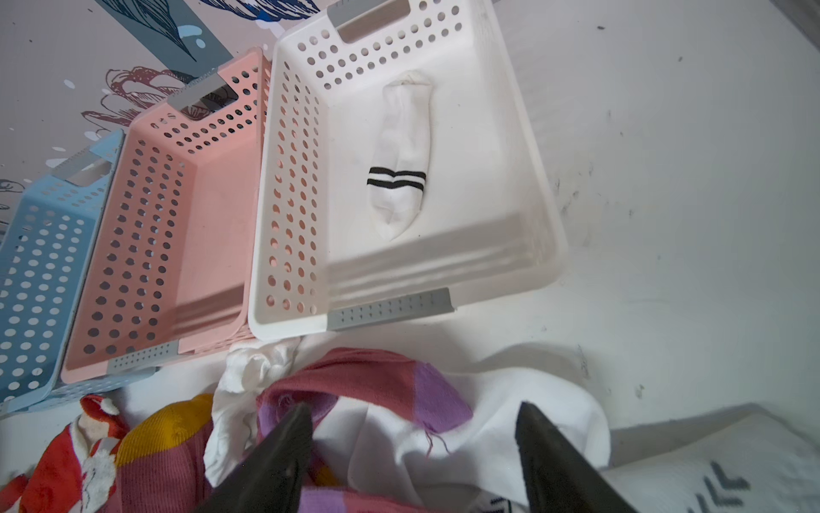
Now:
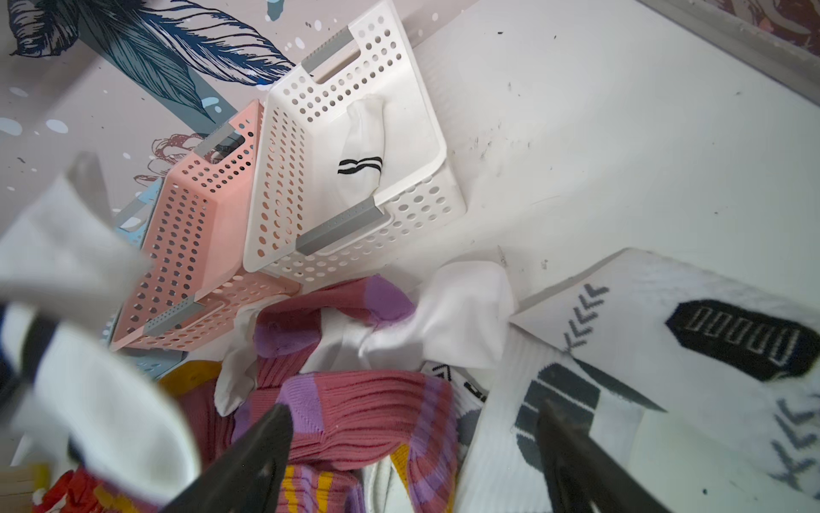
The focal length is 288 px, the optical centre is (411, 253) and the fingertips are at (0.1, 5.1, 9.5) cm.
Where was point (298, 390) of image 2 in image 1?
[321, 508]
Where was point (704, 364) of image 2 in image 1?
out of view
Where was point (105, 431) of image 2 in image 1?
out of view
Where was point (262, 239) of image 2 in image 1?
[271, 278]
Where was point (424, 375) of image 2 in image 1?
[479, 510]
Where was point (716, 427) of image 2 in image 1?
out of view
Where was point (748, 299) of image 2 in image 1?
out of view
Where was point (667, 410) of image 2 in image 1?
out of view
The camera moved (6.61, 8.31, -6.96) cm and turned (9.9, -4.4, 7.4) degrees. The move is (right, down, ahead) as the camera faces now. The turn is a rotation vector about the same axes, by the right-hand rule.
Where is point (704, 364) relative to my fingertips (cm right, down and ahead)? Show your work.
In image 1: out of view, so can't triangulate
Depth ~ 13.9 cm
Right of the camera ~ 14.2 cm
Down from the camera ~ 5.0 cm
From the fingertips = (right, down, depth) - fingertips = (14.2, 5.0, 13.9) - (0.1, 5.1, 9.5) = (14.1, -0.1, 4.4) cm
If I closed now, would that point be between the fingertips? no
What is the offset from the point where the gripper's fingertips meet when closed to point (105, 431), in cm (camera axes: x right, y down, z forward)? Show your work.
In image 1: out of view, so can't triangulate
Depth ~ 8.0 cm
Right of the camera ~ -8.5 cm
Down from the camera ~ 4.6 cm
From the fingertips = (right, down, depth) - fingertips = (-8.5, 4.6, 8.0) - (0.1, 5.1, 9.5) = (-8.6, -0.5, -1.5) cm
If I closed now, would that point be between the fingertips? no
